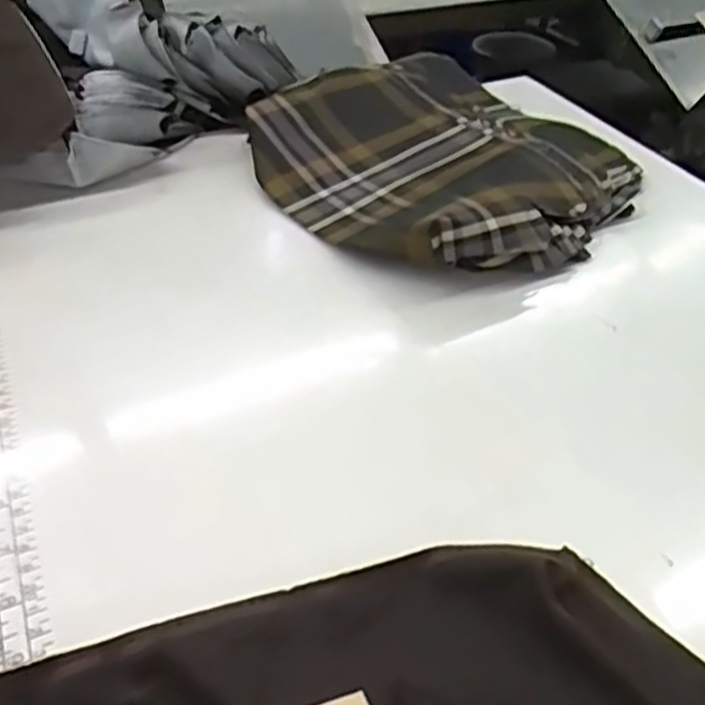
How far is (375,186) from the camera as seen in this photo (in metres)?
0.517

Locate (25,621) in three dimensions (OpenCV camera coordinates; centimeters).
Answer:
(-12.4, 10.2, 28.3)

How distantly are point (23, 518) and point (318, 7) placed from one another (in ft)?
2.548

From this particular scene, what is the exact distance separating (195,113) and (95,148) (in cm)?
11.7

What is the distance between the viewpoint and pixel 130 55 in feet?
1.769

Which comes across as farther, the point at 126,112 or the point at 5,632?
the point at 126,112

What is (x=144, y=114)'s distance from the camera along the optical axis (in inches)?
21.20

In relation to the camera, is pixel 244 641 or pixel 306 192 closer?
pixel 244 641

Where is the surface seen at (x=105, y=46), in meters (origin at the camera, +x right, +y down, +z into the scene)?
(-0.186, -0.231, 0.562)

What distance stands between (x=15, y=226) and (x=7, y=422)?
18.3 cm

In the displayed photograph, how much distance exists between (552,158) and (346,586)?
0.349 meters

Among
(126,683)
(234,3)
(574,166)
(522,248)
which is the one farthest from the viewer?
(234,3)

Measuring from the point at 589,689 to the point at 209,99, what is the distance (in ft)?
1.601

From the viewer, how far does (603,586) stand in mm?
295

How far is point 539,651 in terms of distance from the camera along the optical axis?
0.866ft

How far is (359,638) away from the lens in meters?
0.272

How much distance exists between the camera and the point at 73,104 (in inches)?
20.13

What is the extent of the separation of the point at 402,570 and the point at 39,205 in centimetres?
37.3

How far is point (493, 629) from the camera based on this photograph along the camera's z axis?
0.270 m

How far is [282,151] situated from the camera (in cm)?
53.4

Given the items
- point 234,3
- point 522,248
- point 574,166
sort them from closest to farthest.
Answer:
point 522,248 → point 574,166 → point 234,3

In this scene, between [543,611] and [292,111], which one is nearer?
[543,611]

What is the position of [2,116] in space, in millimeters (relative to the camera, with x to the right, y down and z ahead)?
(-243, -164, 517)
